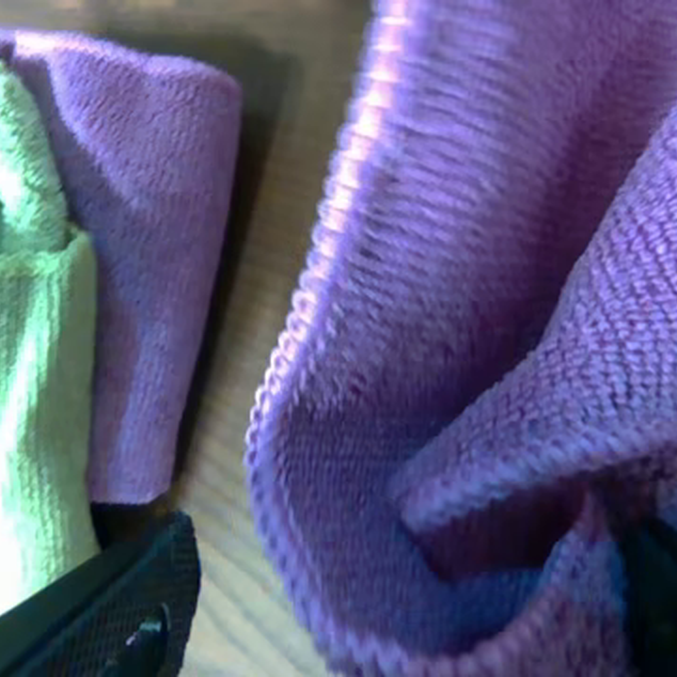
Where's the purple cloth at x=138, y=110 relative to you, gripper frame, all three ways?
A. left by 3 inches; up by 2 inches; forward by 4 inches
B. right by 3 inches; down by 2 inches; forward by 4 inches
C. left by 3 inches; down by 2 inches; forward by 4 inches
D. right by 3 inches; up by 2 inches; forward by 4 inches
A
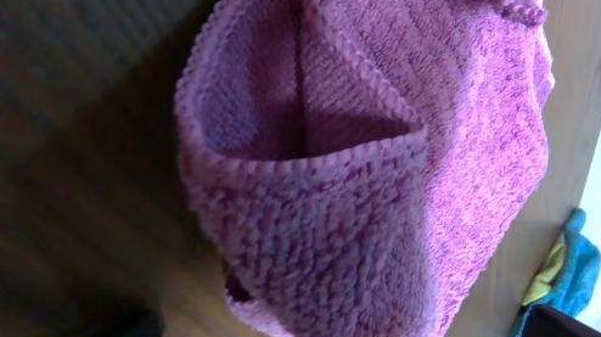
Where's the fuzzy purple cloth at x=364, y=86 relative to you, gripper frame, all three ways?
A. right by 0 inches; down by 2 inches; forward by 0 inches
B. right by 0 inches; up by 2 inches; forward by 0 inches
B
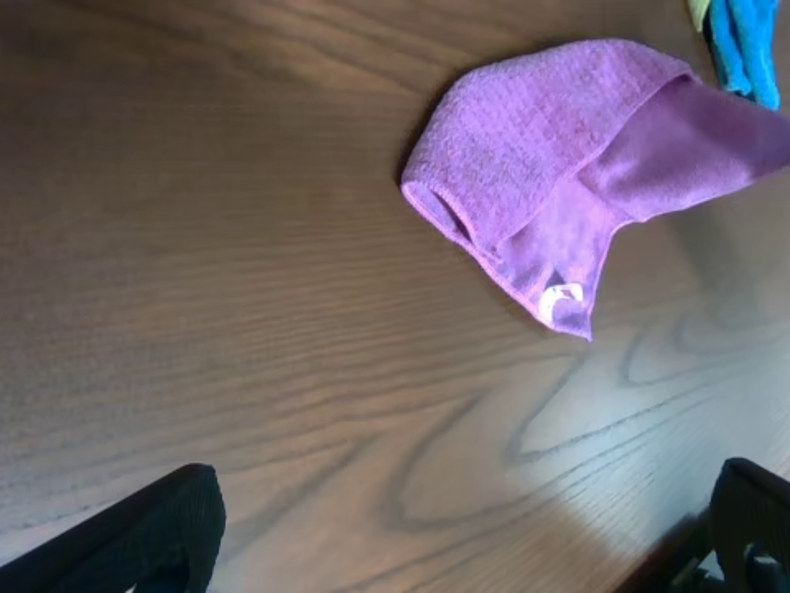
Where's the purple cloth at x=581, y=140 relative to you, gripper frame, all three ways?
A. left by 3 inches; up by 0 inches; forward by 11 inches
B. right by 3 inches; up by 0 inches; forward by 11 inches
B
